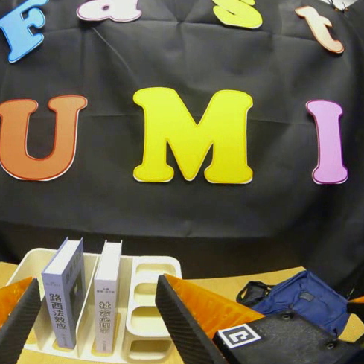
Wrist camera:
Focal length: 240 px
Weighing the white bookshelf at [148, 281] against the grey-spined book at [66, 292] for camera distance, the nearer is the grey-spined book.
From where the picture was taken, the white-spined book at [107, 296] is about 0.29 m away.
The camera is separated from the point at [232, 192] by 0.68 m.
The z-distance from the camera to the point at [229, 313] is 0.10 m.
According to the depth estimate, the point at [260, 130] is 0.66 m from the camera.
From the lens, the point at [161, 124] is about 0.62 m away.
